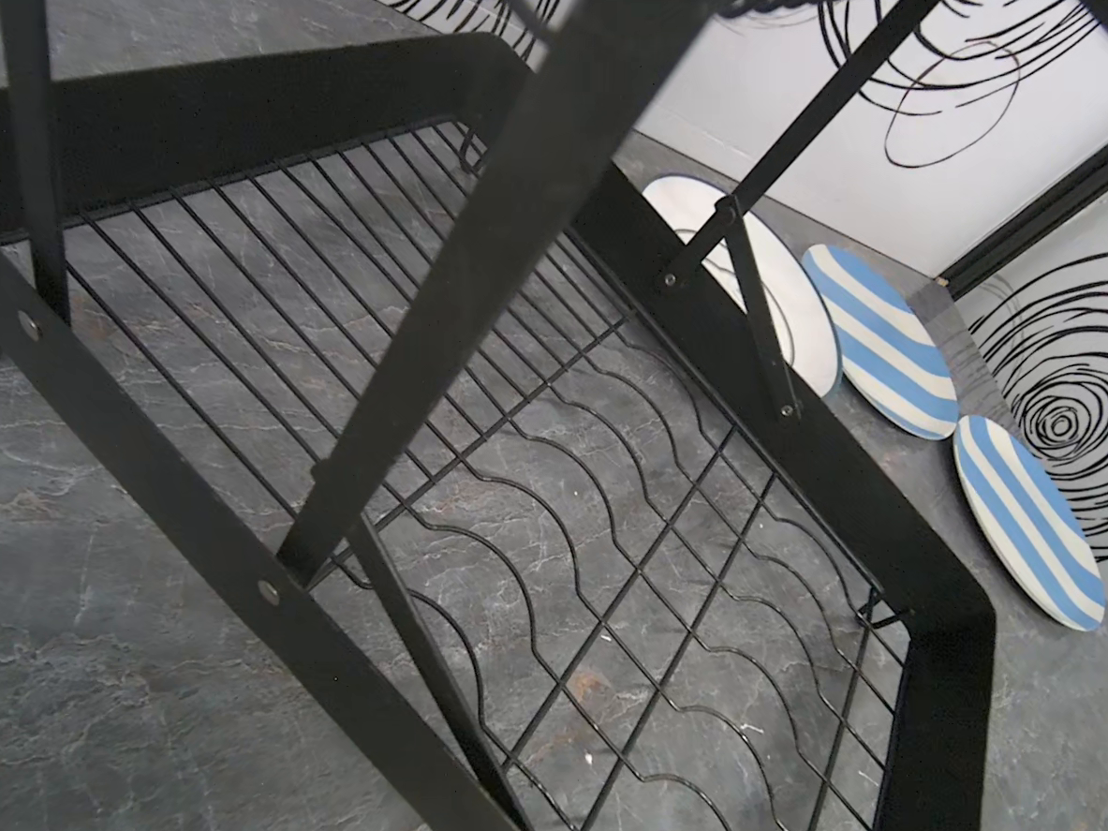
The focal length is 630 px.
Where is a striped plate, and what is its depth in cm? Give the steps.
Location: (893, 365)
Edges: (814, 247), (942, 438)
Apparent size = sqrt((942 - 814)**2 + (438 - 247)**2) = 230 px
Actual size ~ 20.0 cm
Depth = focal length * actual size / apparent size = 630 * 20.0 / 230 = 54.8 cm
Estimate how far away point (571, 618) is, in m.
0.281
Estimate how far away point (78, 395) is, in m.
0.181
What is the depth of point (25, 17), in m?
0.106
